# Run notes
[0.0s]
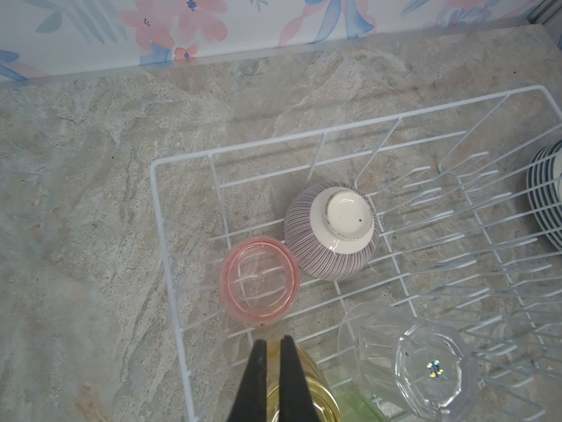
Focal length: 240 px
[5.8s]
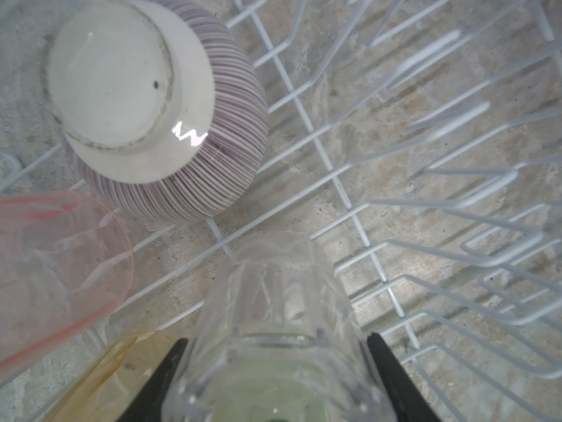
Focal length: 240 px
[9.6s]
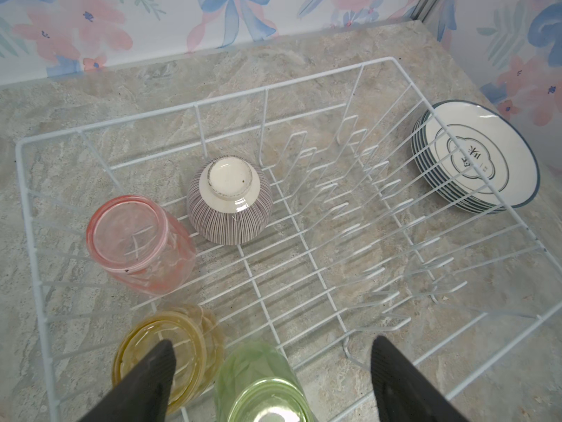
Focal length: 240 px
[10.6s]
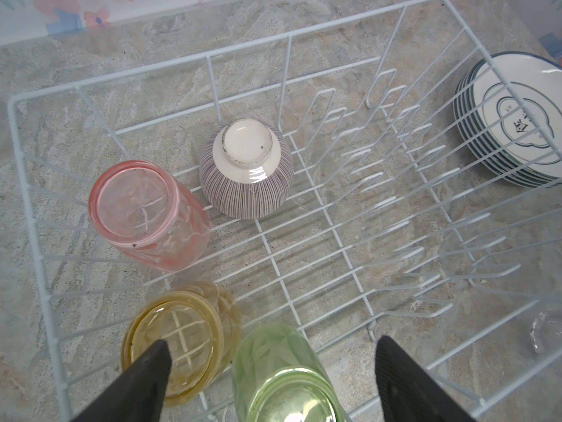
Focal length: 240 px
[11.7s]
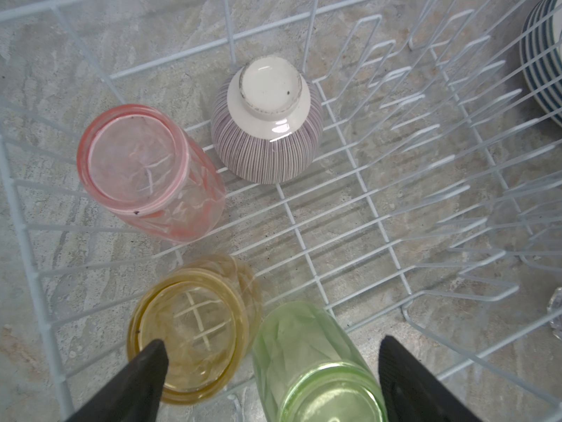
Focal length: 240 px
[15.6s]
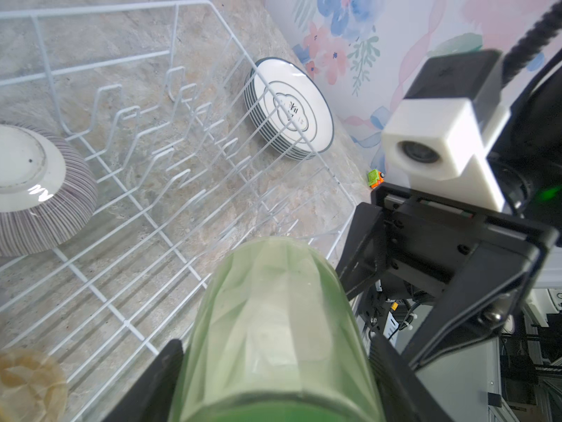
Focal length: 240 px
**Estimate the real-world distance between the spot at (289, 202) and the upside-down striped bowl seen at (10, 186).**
352 mm

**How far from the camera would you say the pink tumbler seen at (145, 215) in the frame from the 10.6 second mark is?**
169 mm

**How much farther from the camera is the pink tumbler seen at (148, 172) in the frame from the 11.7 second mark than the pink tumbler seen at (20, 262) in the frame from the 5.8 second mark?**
47 mm

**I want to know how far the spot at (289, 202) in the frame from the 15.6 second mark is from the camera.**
442 mm

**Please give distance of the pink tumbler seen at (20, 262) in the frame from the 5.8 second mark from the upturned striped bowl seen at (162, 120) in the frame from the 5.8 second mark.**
79 mm

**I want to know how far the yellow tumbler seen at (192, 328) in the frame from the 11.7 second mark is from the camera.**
122 mm

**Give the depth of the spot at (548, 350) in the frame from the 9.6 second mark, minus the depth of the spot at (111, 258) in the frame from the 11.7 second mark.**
125 mm

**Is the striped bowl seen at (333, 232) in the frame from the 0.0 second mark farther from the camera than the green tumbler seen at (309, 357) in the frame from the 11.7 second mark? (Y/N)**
Y

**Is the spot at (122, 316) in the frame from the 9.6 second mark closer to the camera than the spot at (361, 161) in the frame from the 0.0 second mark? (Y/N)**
Y

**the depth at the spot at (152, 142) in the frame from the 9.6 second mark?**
352 mm

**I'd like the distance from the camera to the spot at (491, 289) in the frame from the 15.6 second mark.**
122 mm

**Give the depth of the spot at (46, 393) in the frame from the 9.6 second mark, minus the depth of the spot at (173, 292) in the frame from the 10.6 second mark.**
66 mm

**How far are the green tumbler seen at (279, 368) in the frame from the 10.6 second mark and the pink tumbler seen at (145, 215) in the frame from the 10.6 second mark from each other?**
138 mm

